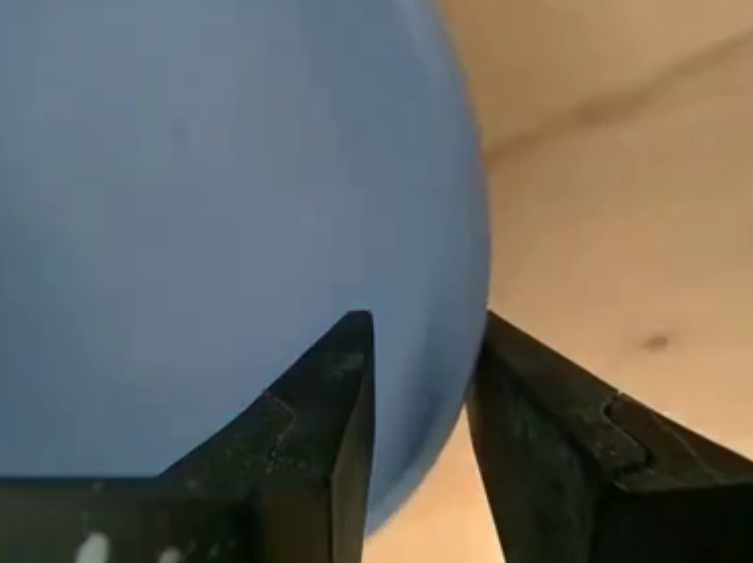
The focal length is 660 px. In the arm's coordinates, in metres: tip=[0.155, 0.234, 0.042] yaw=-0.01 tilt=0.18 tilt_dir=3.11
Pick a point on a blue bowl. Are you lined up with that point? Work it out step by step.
Blue bowl: at (63, 166)
Spot straight below the gripper: (448, 246)
Gap right in the image ≈ -0.096 m
Gap up in the image ≈ 0.016 m
Image right, in the arm's axes = (cos(yaw), sin(yaw)) = (cos(-0.01), sin(-0.01)) = (1.000, -0.010)
Image up, in the arm's axes = (-sin(yaw), cos(yaw)) = (0.010, 1.000)
Move = gap right × image right + gap up × image up = -0.096 × (1.000, -0.010) + 0.016 × (0.010, 1.000) = (-0.096, 0.017) m
Goal = tip + move = (0.155, 0.234) + (-0.096, 0.017) = (0.059, 0.251) m
Length of the move = √((-0.096)² + 0.017²) = 0.097 m
Lined up (within 0.02 m)? 0.097 ≥ 0.02, so no
